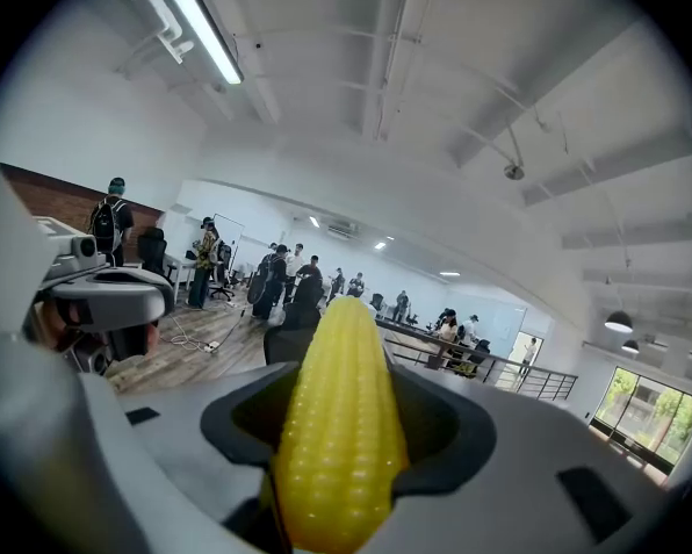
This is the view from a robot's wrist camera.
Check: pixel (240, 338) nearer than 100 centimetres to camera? No.
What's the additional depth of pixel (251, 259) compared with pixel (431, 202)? Approximately 289 centimetres.
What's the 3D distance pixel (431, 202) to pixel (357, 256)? Approximately 306 centimetres.
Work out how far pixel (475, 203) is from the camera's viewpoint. Approximately 217 centimetres.
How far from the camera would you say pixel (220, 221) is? Approximately 326 centimetres.
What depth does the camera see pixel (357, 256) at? Approximately 507 centimetres.
